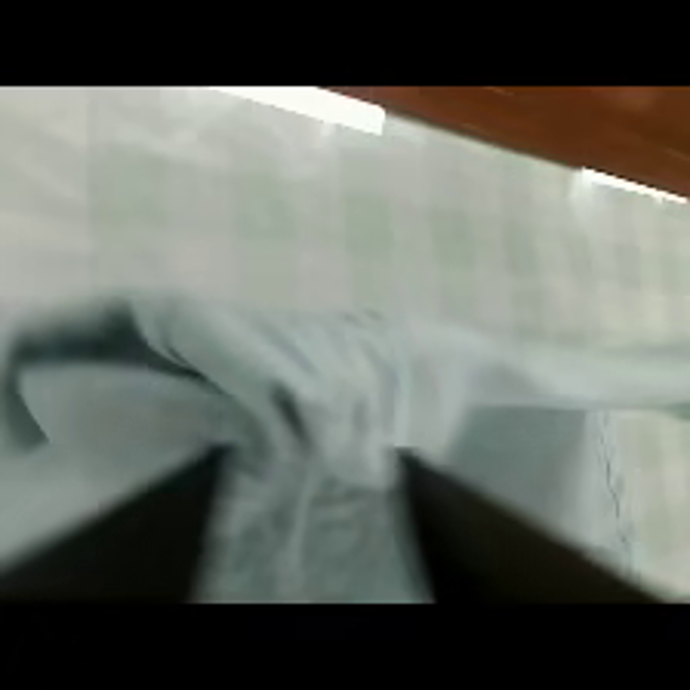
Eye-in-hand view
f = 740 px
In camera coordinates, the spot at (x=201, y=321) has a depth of 35.6 centimetres.
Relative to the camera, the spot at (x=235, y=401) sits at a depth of 36.3 centimetres.
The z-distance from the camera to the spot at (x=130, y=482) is 32.3 centimetres.
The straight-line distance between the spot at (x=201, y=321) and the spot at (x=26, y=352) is 8.5 centimetres.
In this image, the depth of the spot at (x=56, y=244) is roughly 31.5 centimetres.
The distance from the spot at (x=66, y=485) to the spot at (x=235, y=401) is 9.1 centimetres.
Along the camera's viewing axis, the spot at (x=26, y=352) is 30.0 centimetres out.
